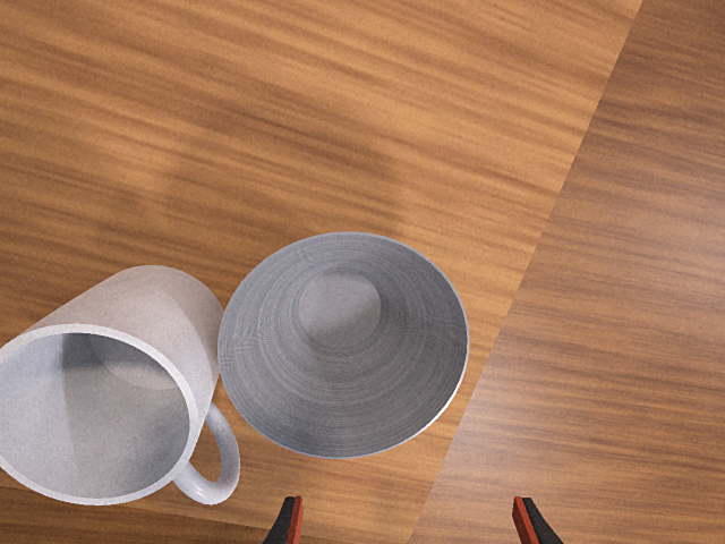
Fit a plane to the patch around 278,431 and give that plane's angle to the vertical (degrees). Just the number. 27
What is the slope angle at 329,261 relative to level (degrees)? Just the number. 57
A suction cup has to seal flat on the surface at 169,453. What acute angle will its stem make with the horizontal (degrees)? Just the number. 1
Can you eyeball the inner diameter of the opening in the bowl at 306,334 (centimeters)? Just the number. 11.5
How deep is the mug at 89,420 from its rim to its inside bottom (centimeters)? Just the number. 8.1
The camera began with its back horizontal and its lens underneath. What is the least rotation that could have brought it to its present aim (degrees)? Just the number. 19
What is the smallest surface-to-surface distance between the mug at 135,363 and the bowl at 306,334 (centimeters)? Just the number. 0.5
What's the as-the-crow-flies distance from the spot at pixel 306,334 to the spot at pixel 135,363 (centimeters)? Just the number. 9.9
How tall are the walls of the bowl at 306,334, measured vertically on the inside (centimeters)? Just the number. 5.6
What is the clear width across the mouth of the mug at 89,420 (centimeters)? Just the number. 7.8
